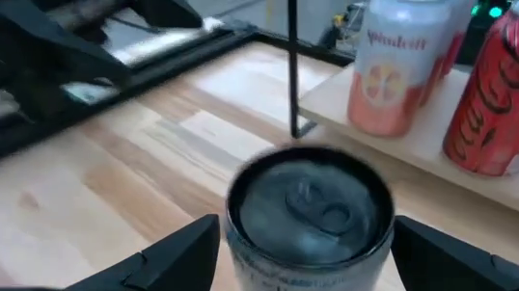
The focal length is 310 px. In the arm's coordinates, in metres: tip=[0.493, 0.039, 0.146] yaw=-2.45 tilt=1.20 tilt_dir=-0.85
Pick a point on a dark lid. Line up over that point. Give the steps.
Dark lid: pixel (305, 207)
Where the gripper would land: (307, 228)
Gap right in the picture: about -0.001 m
Gap up in the picture: about -0.003 m
Picture right, in the arm's axes = (cos(yaw), sin(yaw)) = (cos(-2.45), sin(-2.45)) = (-0.770, -0.638)
Picture up, in the arm's axes = (-sin(yaw), cos(yaw)) = (0.638, -0.770)
Move = gap right * picture right + gap up * picture up = -0.001 * (-0.770, -0.638) + (-0.003) * (0.638, -0.770) = (-0.001, 0.003) m
Target = tip + move = (0.493, 0.039) + (-0.001, 0.003) = (0.492, 0.042) m
Distance to move = sqrt((-0.001)^2 + 0.003^2) = 0.003 m
Lined up already (within 0.02 m)? 0.003 < 0.02, so yes
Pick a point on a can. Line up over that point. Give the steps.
Can: pixel (309, 231)
Where the gripper would land: (307, 228)
Gap right in the picture: about 0.000 m
Gap up in the picture: about -0.011 m
Picture right, in the arm's axes = (cos(yaw), sin(yaw)) = (cos(-2.45), sin(-2.45)) = (-0.770, -0.638)
Picture up, in the arm's axes = (-sin(yaw), cos(yaw)) = (0.638, -0.770)
Move = gap right * picture right + gap up * picture up = 0.000 * (-0.770, -0.638) + (-0.011) * (0.638, -0.770) = (-0.007, 0.008) m
Target = tip + move = (0.493, 0.039) + (-0.007, 0.008) = (0.486, 0.047) m
Distance to move = sqrt((-0.007)^2 + 0.008^2) = 0.011 m
Lined up already (within 0.02 m)? 0.011 < 0.02, so yes
